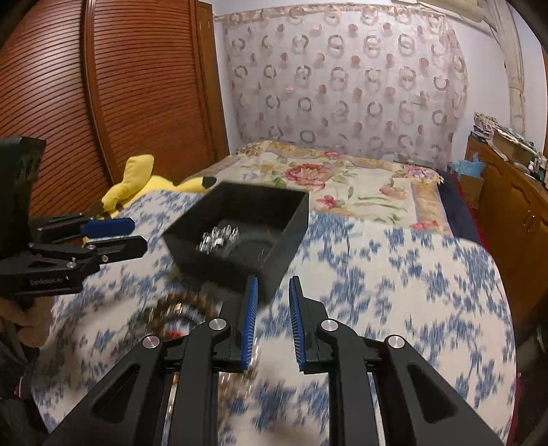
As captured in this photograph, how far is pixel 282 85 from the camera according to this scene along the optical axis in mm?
1784

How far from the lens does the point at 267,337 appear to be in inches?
6.93

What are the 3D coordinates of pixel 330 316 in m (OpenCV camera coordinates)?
(0.053, 0.087, 0.186)

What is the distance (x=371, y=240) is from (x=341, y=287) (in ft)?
0.281

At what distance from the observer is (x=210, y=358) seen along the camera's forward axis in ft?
0.194

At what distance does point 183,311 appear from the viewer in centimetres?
19.8

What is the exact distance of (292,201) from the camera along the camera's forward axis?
0.270 metres

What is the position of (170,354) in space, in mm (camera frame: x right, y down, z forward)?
(-39, 48, 63)

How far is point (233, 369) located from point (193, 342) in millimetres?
17

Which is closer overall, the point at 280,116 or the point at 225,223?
the point at 225,223

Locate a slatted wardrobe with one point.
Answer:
(98, 96)

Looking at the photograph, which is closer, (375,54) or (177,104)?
(177,104)

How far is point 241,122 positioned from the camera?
2.178 metres

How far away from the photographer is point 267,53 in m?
1.628

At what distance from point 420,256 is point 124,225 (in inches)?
13.40

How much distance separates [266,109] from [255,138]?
36.2cm

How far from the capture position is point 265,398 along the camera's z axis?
0.426 feet
